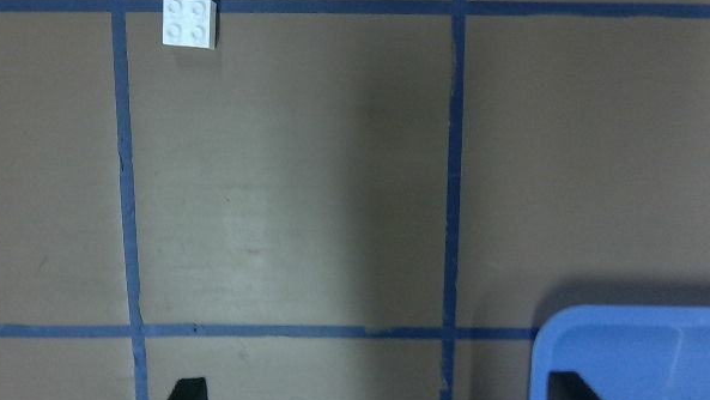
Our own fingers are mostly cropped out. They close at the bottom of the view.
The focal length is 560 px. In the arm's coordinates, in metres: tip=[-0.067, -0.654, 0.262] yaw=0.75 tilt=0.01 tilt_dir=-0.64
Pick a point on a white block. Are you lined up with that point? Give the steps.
White block: at (187, 17)
Where the gripper would land: (348, 223)
Error right in the image ≈ -0.107 m
Error up in the image ≈ 0.149 m
Image right, in the arm's axes = (cos(yaw), sin(yaw)) = (cos(0.75), sin(0.75)) = (0.732, 0.682)
Image up, in the arm's axes = (-sin(yaw), cos(yaw)) = (-0.682, 0.732)
Move = error right * image right + error up * image up = -0.107 * (0.732, 0.682) + 0.149 * (-0.682, 0.732) = (-0.180, 0.036) m
Target = tip + move = (-0.067, -0.654) + (-0.180, 0.036) = (-0.247, -0.618) m
Distance to move = sqrt((-0.180)^2 + 0.036^2) = 0.184 m
Lined up (within 0.02 m)? 0.184 >= 0.02, so no
